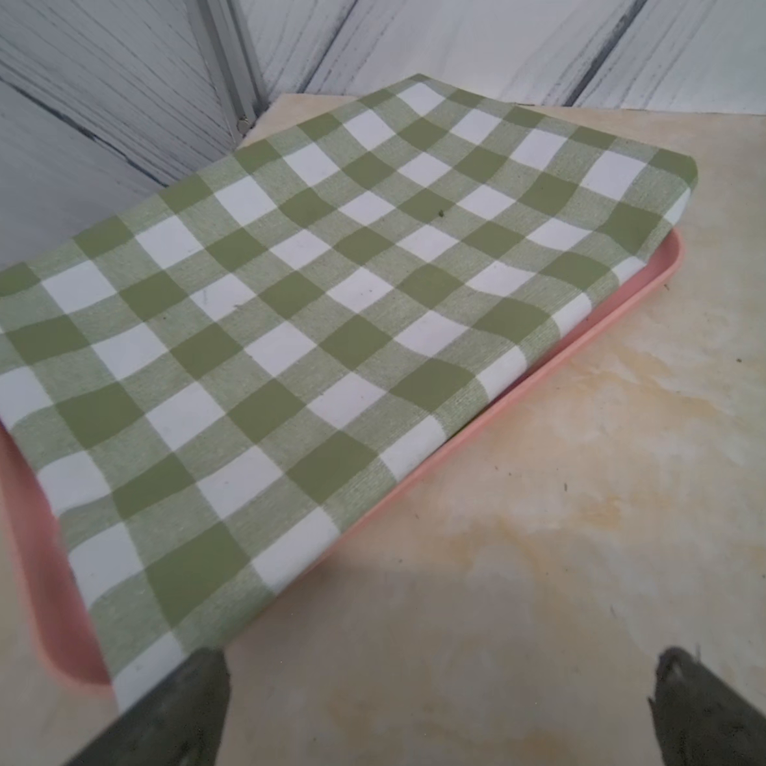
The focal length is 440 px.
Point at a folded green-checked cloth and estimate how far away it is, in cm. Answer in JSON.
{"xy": [314, 325], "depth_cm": 18.9}
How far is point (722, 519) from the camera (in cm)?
15.2
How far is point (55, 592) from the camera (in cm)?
13.6
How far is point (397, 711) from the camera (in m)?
0.125
